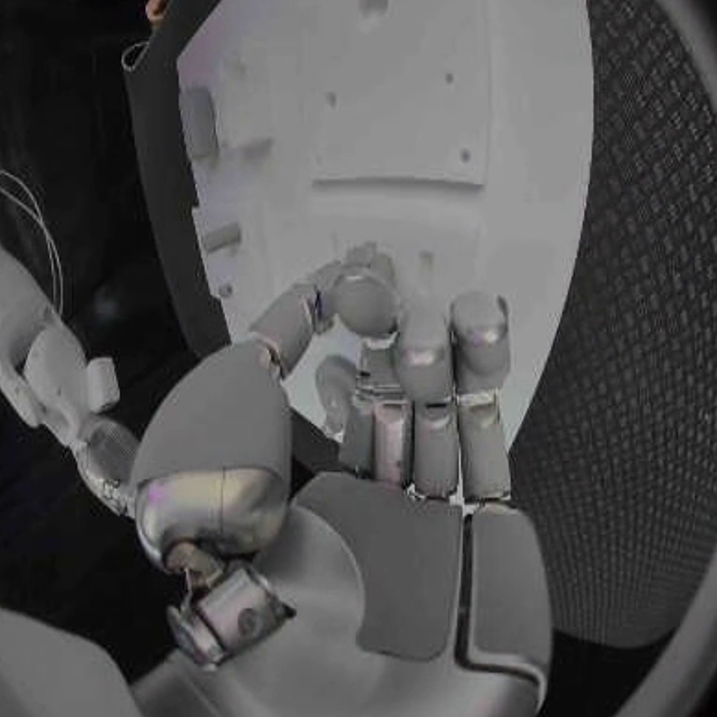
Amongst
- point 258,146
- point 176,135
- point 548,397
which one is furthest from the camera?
point 176,135

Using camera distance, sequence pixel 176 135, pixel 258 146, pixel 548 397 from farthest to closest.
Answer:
pixel 176 135, pixel 258 146, pixel 548 397

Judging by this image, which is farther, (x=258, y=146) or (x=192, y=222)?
(x=192, y=222)

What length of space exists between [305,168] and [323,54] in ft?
0.202

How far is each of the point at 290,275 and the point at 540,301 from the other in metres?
0.173

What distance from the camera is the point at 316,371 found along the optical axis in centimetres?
21.6

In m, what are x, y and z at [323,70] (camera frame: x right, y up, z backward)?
(-0.016, 0.133, -0.107)

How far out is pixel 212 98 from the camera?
14.9cm

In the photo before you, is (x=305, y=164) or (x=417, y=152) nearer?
(x=417, y=152)

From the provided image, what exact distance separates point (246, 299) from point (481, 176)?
0.223 meters

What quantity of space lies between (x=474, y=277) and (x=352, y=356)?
0.337ft

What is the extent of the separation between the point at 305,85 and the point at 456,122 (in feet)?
0.313

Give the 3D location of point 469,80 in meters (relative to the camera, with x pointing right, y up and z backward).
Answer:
(0.053, 0.096, -0.079)

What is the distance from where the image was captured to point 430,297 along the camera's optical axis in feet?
0.456

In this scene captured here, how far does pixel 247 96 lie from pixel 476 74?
14.6 cm

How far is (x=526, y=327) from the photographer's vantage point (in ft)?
0.394

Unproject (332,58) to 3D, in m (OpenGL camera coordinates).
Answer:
(-0.010, 0.135, -0.101)

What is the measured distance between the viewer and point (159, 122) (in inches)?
8.18

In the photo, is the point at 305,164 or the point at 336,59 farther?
the point at 305,164

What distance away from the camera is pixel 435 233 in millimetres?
122

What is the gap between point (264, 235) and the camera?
190mm

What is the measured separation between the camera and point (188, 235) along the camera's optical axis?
0.878ft

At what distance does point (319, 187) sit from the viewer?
14.8 centimetres
